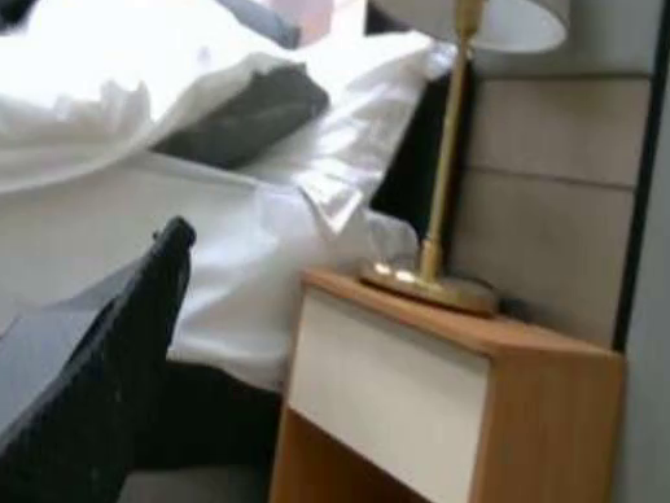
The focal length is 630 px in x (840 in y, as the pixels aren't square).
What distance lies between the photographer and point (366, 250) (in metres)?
1.06

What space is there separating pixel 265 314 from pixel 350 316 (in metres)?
0.15

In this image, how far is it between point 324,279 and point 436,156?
0.37 m

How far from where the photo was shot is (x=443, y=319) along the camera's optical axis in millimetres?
747

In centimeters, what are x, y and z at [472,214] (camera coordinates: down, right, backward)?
(-5.0, 25.0, -112.8)

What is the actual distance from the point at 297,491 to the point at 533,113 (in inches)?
23.73

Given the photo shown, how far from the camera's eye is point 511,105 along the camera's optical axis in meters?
1.07

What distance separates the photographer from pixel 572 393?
77.6 cm

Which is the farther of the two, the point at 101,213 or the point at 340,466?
the point at 340,466

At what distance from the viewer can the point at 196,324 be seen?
90.4cm

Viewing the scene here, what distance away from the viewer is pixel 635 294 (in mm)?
856

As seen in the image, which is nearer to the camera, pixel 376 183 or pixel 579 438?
pixel 579 438

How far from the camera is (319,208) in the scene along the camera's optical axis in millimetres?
1003

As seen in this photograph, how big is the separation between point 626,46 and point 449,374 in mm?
488

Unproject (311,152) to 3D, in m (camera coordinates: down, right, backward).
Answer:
(-0.126, -0.037, -1.094)

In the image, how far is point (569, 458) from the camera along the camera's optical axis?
79.2 centimetres

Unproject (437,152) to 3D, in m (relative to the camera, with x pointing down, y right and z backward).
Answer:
(-0.139, 0.193, -1.177)

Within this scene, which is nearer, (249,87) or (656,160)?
(656,160)

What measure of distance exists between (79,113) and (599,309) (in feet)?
2.38

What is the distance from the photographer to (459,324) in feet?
2.49

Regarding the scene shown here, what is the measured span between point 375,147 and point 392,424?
1.462 ft
